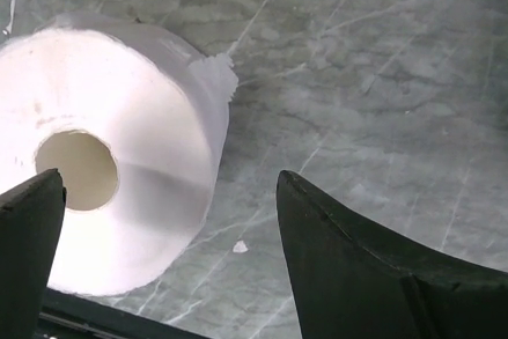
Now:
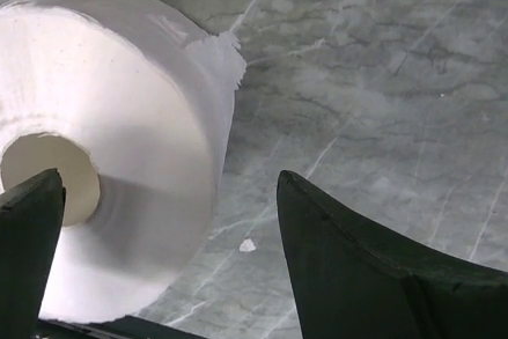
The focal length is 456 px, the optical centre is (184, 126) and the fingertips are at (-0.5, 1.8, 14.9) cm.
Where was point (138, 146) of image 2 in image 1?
[150, 142]
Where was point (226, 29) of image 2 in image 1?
[222, 52]
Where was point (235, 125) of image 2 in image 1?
[229, 137]
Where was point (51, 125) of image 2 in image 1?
[80, 124]
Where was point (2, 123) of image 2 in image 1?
[40, 122]
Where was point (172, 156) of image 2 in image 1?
[178, 151]
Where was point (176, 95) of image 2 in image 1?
[183, 101]
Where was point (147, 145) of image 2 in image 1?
[158, 142]
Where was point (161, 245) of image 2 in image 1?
[166, 230]
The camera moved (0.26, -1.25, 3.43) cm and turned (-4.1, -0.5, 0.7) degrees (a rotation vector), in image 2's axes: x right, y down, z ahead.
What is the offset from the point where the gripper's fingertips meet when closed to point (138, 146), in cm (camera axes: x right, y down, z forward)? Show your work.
Same point in image 1: (150, 142)
Lens distortion: small
Without the rotation = (150, 142) rotated by (4.1, 0.5, -0.7) degrees = (154, 110)
Disparity in y = 110 − 146 = -36 px
Pixels from centre = 110 − 126 = -16 px
Depth = (focal length × move down − pixels from centre × move ahead) / disparity = (456 × (-1.25) − (-16) × 3.43) / (-36) = (-570 − (-54.88)) / (-36) = -515.12 / (-36) = 14.3 cm
Right of the camera = (x − centre x) × depth / focal length = (138 − 184) × 14.3 / 456 = -1.4 cm
Down from the camera = (y − centre y) × depth / focal length = (146 − 126) × 14.3 / 456 = 0.6 cm
From the fingertips = (right, down, depth) − fingertips = (-1.4, 0.6, 14.3) − (-0.5, 1.8, 14.9) = (-0.9, -1.2, -0.6) cm
Between the fingers? maybe
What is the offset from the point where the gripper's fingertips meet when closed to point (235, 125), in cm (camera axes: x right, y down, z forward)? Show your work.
Same point in image 1: (229, 137)
Lens distortion: small
Without the rotation = (229, 137) rotated by (4.1, 0.5, -0.7) degrees = (233, 104)
Disparity in y = 104 − 125 = -21 px
Pixels from centre = 104 − 126 = -22 px
Depth = (focal length × move down − pixels from centre × move ahead) / disparity = (456 × (-1.25) − (-22) × 3.43) / (-21) = (-570 − (-75.46)) / (-21) = -494.54 / (-21) = 23.5 cm
Right of the camera = (x − centre x) × depth / focal length = (235 − 184) × 23.5 / 456 = 2.6 cm
Down from the camera = (y − centre y) × depth / focal length = (125 − 126) × 23.5 / 456 = -0.1 cm
From the fingertips = (right, down, depth) − fingertips = (2.6, -0.1, 23.5) − (-0.5, 1.8, 14.9) = (3.1, -1.9, 8.6) cm
Between the fingers? no
